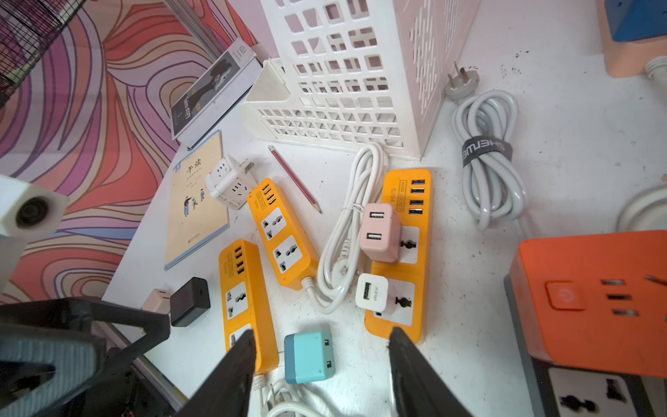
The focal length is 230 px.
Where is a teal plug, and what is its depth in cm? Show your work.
Location: (309, 348)
Endpoints: (284, 359), (333, 355)
Apparent size = sqrt((333 - 284)^2 + (359 - 355)^2) = 49 px
Real size: about 5.0 cm
Distance = focal length * real size / apparent size = 230 * 5.0 / 49 = 23.5 cm
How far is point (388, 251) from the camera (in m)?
0.199
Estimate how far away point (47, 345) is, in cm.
11.0
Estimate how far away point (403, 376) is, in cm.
7.9
